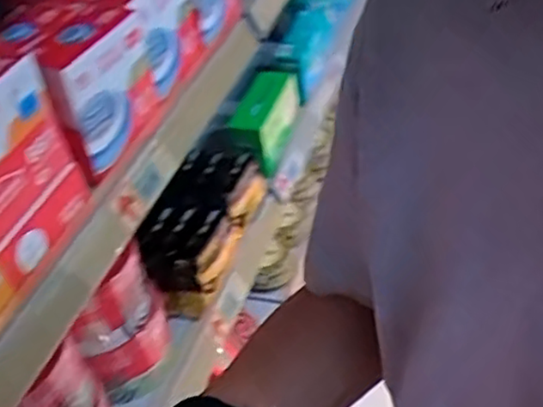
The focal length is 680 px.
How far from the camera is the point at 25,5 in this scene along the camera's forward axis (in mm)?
673

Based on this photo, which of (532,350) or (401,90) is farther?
(401,90)

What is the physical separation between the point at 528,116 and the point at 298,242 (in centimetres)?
111.9

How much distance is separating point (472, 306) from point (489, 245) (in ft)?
0.111

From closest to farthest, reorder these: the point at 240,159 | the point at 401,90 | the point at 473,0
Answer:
the point at 473,0 → the point at 401,90 → the point at 240,159

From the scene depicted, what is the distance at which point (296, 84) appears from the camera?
3.797 ft

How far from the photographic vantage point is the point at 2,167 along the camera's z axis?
509 millimetres

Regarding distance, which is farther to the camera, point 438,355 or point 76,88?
point 76,88

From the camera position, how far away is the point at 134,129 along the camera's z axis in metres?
0.673

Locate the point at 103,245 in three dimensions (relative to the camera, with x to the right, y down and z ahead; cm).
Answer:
(-15.0, 3.7, 61.8)

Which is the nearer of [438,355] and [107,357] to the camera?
[438,355]

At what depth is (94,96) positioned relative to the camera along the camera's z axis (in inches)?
23.82

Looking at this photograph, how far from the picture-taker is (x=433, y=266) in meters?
0.314

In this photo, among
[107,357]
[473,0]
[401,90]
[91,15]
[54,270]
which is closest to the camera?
[473,0]

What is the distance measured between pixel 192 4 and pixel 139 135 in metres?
0.166

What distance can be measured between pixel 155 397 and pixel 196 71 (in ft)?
1.319

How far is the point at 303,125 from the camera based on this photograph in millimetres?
1204

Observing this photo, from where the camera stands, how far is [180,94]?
0.744 metres

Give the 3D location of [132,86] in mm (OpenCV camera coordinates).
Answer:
(-133, -112, 659)

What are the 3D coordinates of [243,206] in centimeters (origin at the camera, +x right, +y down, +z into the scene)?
(-4.1, 0.4, 101.5)

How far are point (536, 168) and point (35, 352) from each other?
43.1 cm

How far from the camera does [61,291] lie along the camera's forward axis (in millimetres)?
570

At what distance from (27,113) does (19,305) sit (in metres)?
0.148
